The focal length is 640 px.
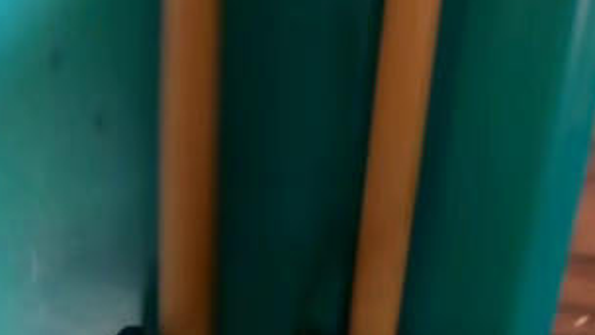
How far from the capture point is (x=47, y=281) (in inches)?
3.83

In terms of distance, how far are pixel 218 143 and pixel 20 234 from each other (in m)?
0.035

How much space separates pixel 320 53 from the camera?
87 mm

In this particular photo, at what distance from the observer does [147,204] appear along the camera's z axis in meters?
0.093

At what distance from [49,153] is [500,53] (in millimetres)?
64

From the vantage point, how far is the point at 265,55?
0.087m

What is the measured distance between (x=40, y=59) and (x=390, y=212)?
54 mm

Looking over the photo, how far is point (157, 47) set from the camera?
87 mm

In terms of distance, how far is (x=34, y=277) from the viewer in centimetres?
9.7

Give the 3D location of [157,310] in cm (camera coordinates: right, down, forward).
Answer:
(-2.2, 2.2, 9.8)

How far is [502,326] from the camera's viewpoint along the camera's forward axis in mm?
83

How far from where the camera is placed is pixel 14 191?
0.094 meters

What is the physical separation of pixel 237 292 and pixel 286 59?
0.036 m

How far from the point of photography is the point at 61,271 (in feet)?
0.318

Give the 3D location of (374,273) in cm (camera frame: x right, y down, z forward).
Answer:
(1.0, 1.4, 8.8)

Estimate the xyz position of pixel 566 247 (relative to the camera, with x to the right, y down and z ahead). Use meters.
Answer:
(0.031, 0.009, 0.080)

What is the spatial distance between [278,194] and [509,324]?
0.034 m

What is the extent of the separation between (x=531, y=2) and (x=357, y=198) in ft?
0.112
